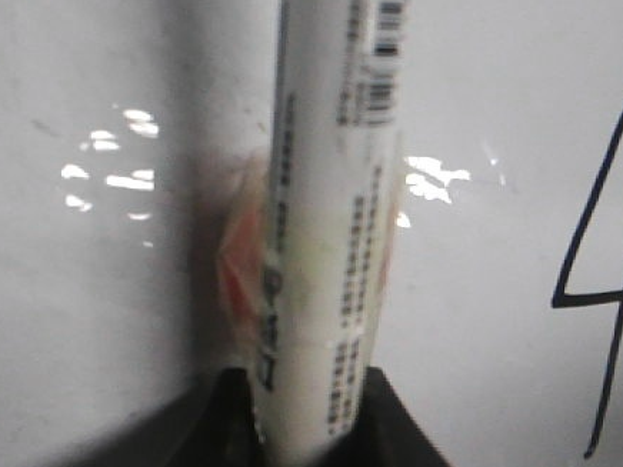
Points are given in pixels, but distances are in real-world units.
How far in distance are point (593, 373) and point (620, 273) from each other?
25mm

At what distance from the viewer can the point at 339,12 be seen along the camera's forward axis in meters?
0.07

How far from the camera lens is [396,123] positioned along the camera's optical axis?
5.00 inches

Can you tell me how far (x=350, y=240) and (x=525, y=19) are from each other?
0.08m

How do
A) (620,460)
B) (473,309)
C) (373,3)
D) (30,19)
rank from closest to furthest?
(373,3)
(30,19)
(473,309)
(620,460)

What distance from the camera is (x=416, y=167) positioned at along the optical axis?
0.13 metres

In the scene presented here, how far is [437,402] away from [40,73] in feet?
0.33

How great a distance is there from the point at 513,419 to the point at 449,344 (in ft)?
0.10

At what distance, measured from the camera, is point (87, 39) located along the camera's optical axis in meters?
0.10

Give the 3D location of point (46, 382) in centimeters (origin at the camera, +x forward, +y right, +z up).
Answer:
(11.0, -4.1, -2.3)

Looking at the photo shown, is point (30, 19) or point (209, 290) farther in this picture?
point (209, 290)

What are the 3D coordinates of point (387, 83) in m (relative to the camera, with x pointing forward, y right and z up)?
(0.074, 0.008, 0.016)

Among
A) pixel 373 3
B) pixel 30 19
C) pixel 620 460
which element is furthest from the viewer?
pixel 620 460

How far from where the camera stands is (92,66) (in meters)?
0.10

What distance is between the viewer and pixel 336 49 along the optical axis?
7.0 centimetres

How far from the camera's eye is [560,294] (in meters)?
0.16

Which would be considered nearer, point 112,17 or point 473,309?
point 112,17

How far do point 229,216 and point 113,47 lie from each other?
0.03 m

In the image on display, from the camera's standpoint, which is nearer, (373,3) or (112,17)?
(373,3)

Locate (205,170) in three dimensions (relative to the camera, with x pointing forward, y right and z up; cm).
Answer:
(11.2, -1.7, 1.0)

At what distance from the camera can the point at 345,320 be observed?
0.274ft

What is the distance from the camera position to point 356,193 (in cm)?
7.6

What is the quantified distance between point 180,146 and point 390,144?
0.141ft
